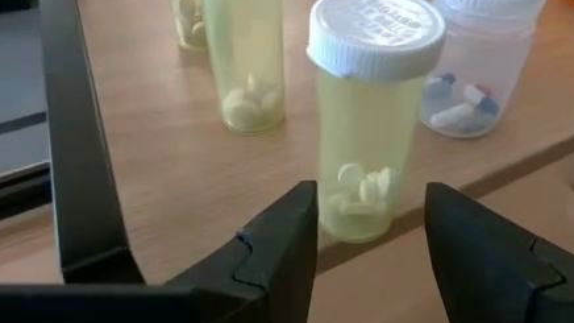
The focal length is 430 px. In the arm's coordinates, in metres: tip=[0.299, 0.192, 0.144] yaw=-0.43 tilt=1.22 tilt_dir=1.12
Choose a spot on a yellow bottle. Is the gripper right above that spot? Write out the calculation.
Yellow bottle: at (369, 114)
Spot straight below the gripper: (379, 203)
Offset right in the picture ≈ -0.005 m
Offset up in the picture ≈ 0.002 m
Picture right, in the arm's axes = (cos(yaw), sin(yaw)) = (cos(-0.43), sin(-0.43)) = (0.909, -0.417)
Picture up, in the arm's axes = (-sin(yaw), cos(yaw)) = (0.417, 0.909)
Move = offset right · picture right + offset up · picture up = -0.005 · (0.909, -0.417) + 0.002 · (0.417, 0.909) = (-0.004, 0.004) m
New position = tip + move = (0.299, 0.192) + (-0.004, 0.004) = (0.295, 0.196) m
Distance to move = √((-0.004)² + 0.004²) = 0.006 m
Lined up (within 0.02 m)? 0.006 < 0.02, so yes
